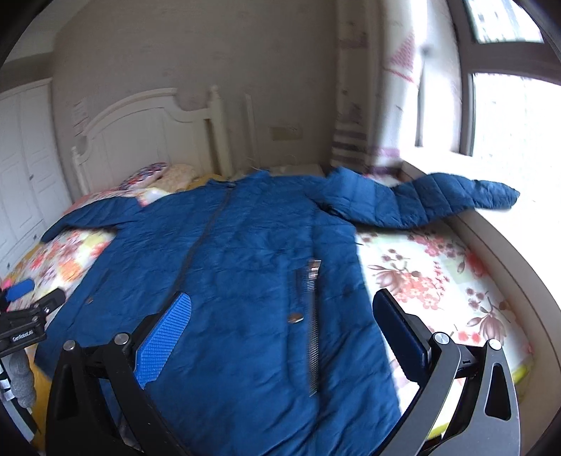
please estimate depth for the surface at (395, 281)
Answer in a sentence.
The camera sees the surface at (395, 281) at a depth of 25.0 centimetres.

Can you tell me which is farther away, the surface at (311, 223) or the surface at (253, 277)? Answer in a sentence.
Ranking the surface at (311, 223) and the surface at (253, 277) by depth, the farther comes out as the surface at (311, 223).

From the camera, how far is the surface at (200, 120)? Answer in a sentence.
From the viewpoint of this photo, the surface at (200, 120) is 116.7 centimetres away.

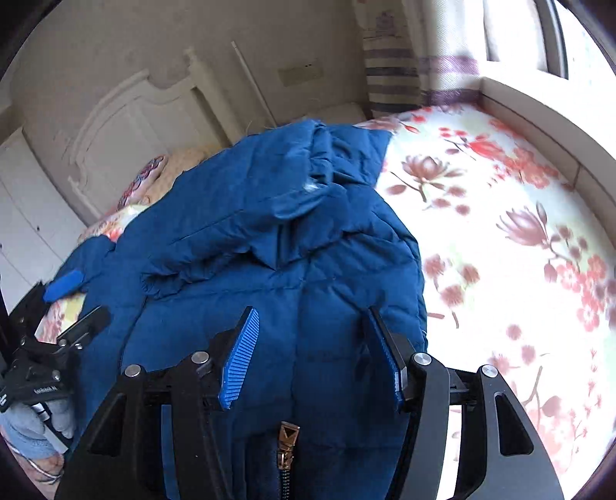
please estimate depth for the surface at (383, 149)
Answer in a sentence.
The camera sees the surface at (383, 149) at a depth of 25.9 centimetres.

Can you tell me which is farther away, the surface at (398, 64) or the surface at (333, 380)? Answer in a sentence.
Ranking the surface at (398, 64) and the surface at (333, 380) by depth, the farther comes out as the surface at (398, 64).

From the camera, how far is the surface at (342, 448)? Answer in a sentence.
From the viewpoint of this photo, the surface at (342, 448) is 9.2 centimetres away.

